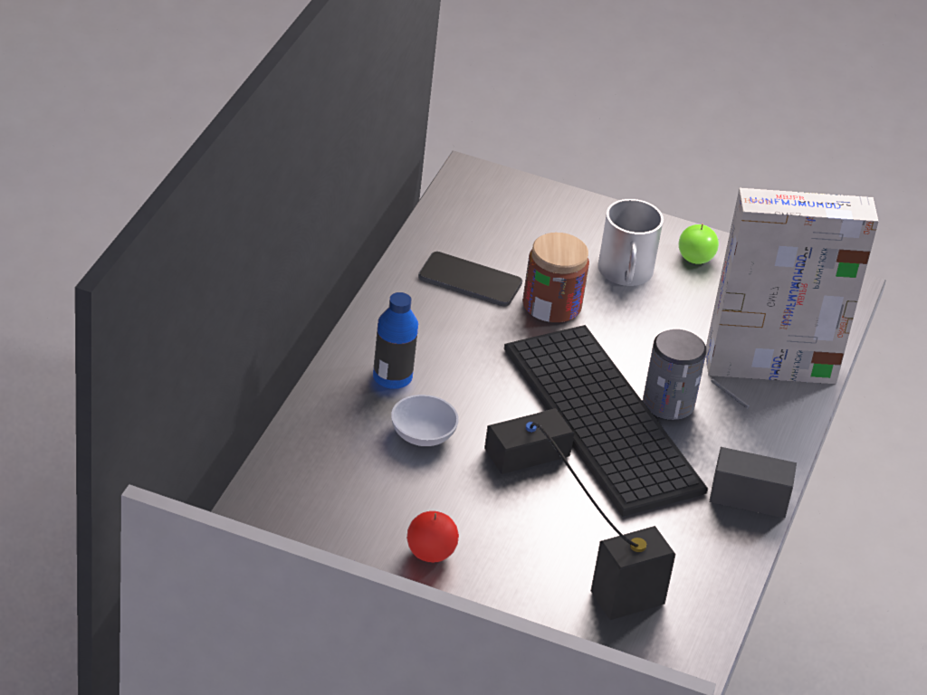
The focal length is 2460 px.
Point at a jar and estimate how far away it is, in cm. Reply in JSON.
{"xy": [556, 277], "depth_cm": 347.2}
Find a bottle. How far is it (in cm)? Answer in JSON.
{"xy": [396, 343], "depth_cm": 333.6}
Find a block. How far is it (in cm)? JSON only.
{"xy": [752, 482], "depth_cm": 323.9}
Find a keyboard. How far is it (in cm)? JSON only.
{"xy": [606, 420], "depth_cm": 335.7}
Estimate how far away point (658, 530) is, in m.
3.090
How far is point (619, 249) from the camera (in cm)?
357.6
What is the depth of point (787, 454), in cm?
336.5
